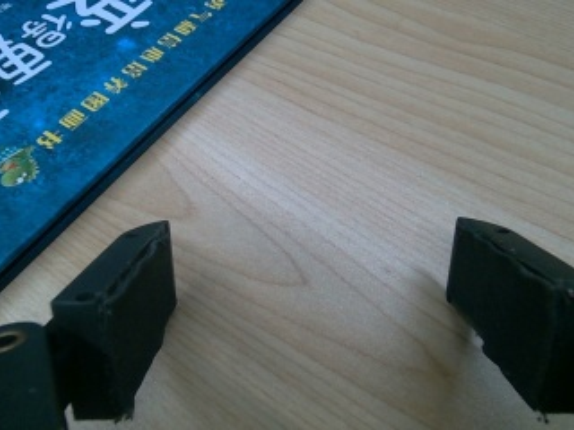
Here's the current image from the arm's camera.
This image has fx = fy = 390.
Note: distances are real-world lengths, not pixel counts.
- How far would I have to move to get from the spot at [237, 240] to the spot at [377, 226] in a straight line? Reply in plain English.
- The real-world distance between the spot at [237, 240] and the spot at [377, 226] is approximately 4.1cm.
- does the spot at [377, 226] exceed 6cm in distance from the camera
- Yes.
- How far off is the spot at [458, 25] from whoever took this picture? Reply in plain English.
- The estimated depth of the spot at [458, 25] from the camera is 16.3cm.
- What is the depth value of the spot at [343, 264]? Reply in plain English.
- Measured from the camera, the spot at [343, 264] is 11.0cm away.
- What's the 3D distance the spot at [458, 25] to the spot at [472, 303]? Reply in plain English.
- The spot at [458, 25] and the spot at [472, 303] sit about 13.3cm from each other.
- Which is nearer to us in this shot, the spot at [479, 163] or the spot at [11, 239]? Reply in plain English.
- For the spot at [479, 163] versus the spot at [11, 239], closer to the camera is the spot at [11, 239].
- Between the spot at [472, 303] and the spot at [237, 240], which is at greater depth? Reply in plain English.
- Of the spot at [472, 303] and the spot at [237, 240], the one sitting further away is the spot at [237, 240].
